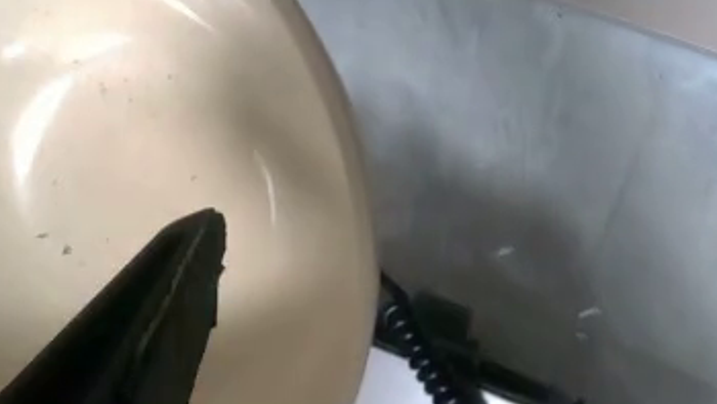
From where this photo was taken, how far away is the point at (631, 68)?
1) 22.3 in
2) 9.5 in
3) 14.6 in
1) 22.3 in
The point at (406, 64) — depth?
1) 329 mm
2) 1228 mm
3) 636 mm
3) 636 mm
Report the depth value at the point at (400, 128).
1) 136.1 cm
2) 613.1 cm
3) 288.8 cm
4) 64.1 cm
4) 64.1 cm
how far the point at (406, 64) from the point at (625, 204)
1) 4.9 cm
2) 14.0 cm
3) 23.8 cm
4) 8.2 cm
3) 23.8 cm
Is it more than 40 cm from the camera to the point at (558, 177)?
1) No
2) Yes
2) Yes
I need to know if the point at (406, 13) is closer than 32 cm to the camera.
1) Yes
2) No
2) No
